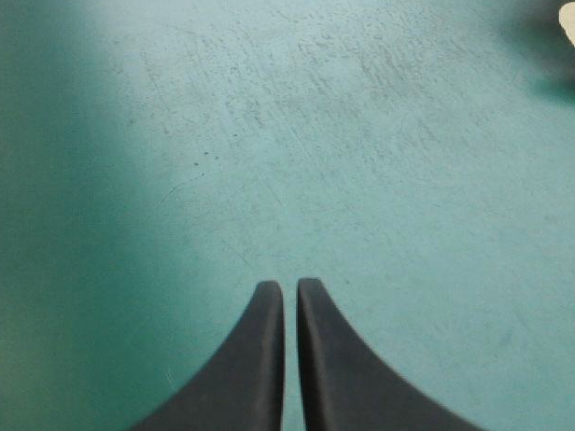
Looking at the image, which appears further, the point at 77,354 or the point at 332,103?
the point at 332,103

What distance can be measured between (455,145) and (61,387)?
1.035 ft

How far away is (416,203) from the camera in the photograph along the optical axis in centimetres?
33.1

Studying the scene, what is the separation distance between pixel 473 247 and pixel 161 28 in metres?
0.378

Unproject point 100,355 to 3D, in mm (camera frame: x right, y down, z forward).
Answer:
(-107, 80, 271)

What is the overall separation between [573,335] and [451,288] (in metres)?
0.069

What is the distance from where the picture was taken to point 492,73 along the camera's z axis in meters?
0.420

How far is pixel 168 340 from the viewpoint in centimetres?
27.5

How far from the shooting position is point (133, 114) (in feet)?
1.307

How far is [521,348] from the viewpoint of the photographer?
268 mm

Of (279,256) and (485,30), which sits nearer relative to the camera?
(279,256)

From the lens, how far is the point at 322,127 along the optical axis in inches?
15.06

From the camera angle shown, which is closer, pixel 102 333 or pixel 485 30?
pixel 102 333

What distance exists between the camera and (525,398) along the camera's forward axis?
25.2cm

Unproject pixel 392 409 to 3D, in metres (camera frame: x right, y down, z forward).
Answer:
(0.014, 0.027, 0.066)

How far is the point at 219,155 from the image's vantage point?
365 millimetres

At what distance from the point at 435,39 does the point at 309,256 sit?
0.284 m

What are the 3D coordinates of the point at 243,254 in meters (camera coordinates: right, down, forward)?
(-0.030, 0.026, 0.309)

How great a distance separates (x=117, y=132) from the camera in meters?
0.385

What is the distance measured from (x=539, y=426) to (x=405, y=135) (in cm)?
21.9

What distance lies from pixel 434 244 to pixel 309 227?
8.4cm
